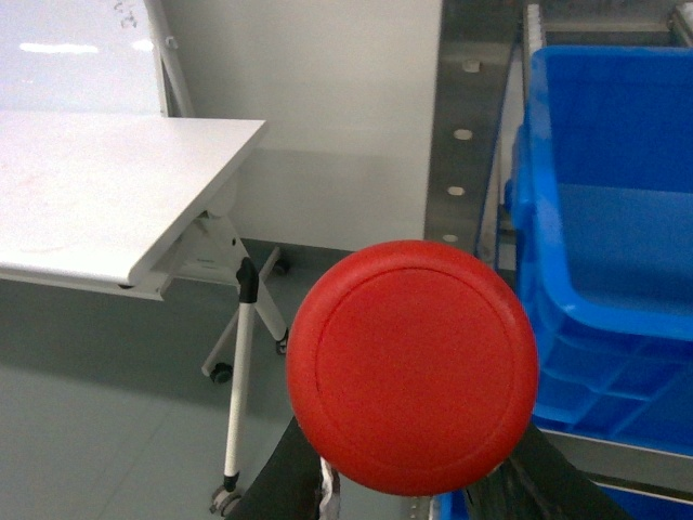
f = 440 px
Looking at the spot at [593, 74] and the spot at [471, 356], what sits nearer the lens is the spot at [471, 356].
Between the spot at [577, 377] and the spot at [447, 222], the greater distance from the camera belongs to the spot at [447, 222].
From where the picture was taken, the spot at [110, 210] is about 68.4 cm away.
